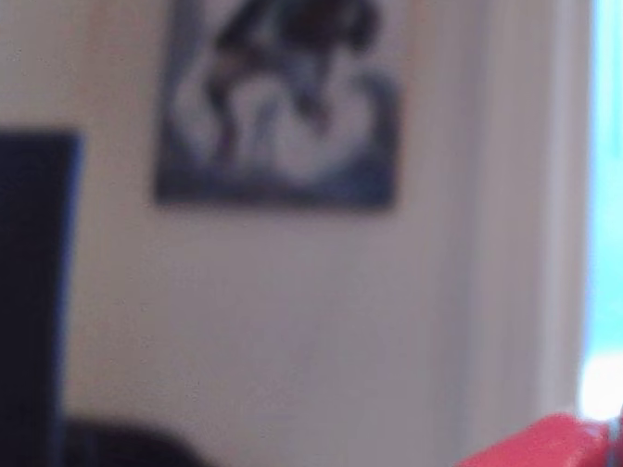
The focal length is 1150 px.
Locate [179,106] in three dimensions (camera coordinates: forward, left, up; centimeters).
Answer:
(111.5, 13.2, 12.4)

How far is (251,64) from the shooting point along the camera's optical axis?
43.94 inches

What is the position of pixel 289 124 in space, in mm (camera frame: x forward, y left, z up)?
(1098, 22, 104)

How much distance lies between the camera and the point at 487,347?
1.03 metres

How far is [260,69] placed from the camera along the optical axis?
43.87 inches

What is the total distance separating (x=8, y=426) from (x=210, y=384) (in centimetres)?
53.9

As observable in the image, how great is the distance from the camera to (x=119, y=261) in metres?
1.09

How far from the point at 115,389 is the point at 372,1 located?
456mm

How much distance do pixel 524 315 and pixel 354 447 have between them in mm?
197

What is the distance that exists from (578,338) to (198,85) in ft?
1.44

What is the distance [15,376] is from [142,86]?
63.6 centimetres

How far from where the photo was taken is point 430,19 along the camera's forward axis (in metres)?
1.11

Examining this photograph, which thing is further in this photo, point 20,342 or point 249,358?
point 249,358

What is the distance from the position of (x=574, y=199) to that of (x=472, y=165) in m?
0.10

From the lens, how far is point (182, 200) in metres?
1.09

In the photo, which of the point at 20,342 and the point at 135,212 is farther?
the point at 135,212

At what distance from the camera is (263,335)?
1.06m

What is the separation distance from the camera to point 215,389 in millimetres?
1054

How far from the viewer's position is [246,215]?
108.4 cm

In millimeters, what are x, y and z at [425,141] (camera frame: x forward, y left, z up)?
(1080, -107, 87)
